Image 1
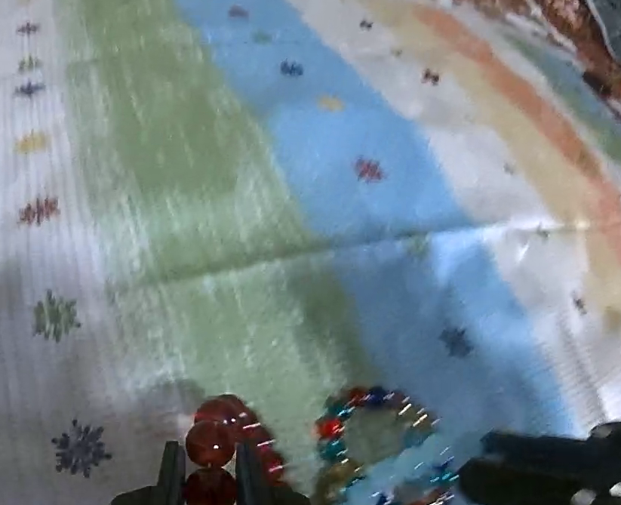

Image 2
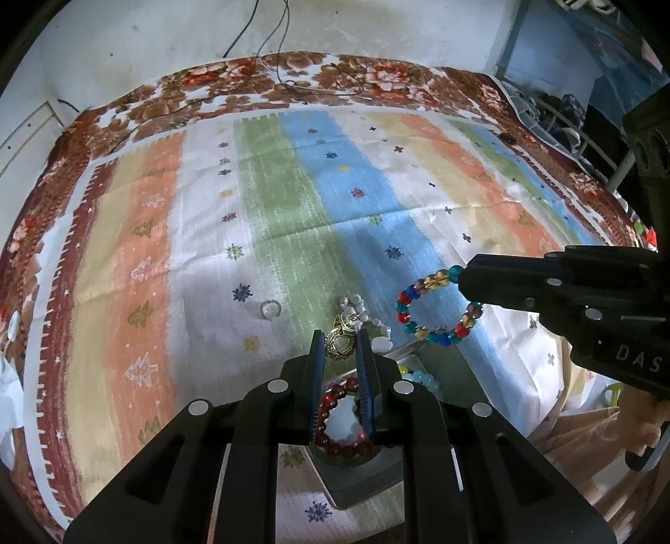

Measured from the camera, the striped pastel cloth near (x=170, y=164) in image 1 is 24 centimeters away.
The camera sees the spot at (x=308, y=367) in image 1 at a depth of 20 centimeters.
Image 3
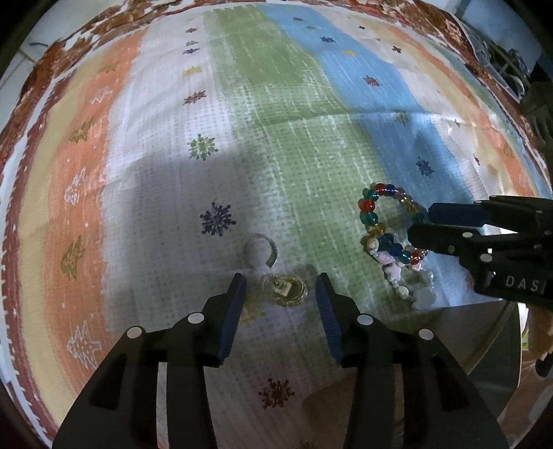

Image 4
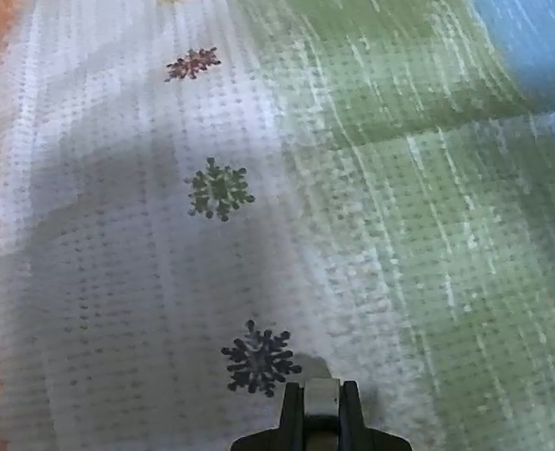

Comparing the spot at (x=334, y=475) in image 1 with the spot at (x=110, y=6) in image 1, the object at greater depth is the spot at (x=110, y=6) in image 1.
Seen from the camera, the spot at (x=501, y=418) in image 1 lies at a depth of 22 centimeters.
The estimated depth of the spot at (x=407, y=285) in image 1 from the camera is 25 centimeters.
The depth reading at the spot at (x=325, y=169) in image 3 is 15 centimeters.
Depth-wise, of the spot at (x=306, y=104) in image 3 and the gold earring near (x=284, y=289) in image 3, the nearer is the gold earring near (x=284, y=289) in image 3.
